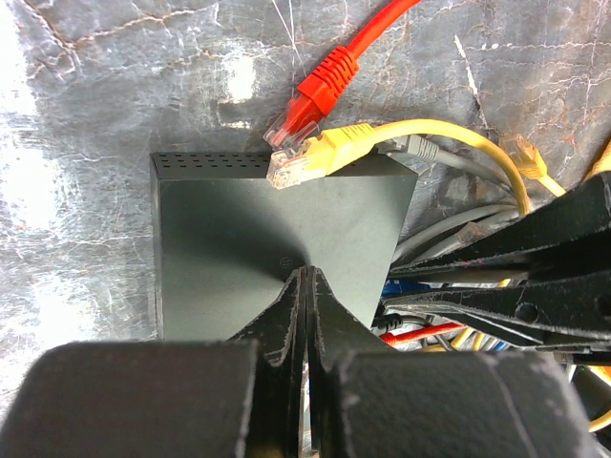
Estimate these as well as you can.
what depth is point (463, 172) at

It's about 21.0 cm away.

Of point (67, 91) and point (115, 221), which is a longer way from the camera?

Point (115, 221) sits farther back.

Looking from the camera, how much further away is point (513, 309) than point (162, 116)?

3.3 cm behind.

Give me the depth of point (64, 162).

The camera is 11.6 cm from point (64, 162).

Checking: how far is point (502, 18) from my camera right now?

Around 16.6 cm.

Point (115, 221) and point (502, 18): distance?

Straight line: 18.4 cm.

